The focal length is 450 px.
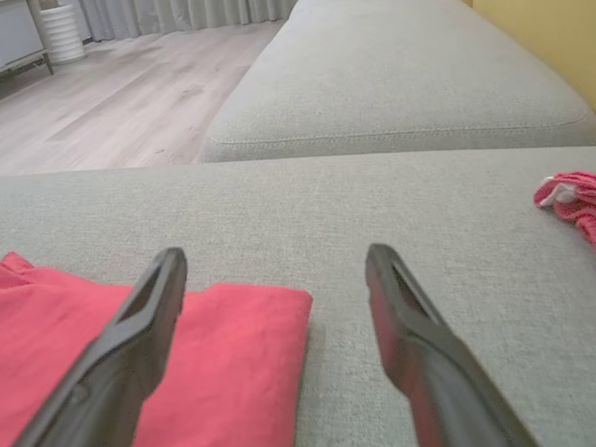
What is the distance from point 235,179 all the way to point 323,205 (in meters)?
0.107

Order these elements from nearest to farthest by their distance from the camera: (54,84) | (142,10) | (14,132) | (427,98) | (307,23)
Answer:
(427,98), (307,23), (14,132), (54,84), (142,10)

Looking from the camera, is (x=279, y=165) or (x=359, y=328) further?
(x=279, y=165)

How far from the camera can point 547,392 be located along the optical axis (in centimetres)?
20.4

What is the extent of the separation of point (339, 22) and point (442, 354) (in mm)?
1115

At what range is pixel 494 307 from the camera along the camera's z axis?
247 millimetres

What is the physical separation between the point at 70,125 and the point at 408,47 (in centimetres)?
159.6

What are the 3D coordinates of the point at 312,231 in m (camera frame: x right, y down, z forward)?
(0.010, 0.005, 0.318)

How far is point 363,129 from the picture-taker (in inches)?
23.25

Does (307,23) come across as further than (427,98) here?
Yes

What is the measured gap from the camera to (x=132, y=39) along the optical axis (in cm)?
361.2

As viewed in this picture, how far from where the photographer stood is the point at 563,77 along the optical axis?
2.404 feet

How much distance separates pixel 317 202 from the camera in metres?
0.355

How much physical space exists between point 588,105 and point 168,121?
1463 mm

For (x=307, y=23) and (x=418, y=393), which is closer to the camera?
(x=418, y=393)

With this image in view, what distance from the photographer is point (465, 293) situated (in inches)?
10.07

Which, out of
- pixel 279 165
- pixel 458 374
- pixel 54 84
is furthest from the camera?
pixel 54 84

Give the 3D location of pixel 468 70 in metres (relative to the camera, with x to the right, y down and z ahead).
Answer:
(0.249, -0.225, 0.667)

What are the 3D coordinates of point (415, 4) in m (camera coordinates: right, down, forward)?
(0.307, -0.573, 1.181)

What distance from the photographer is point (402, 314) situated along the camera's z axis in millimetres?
85

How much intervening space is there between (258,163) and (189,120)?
53.75 inches

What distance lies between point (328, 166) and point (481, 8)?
3.704 ft

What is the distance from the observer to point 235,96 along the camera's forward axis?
2.428 ft
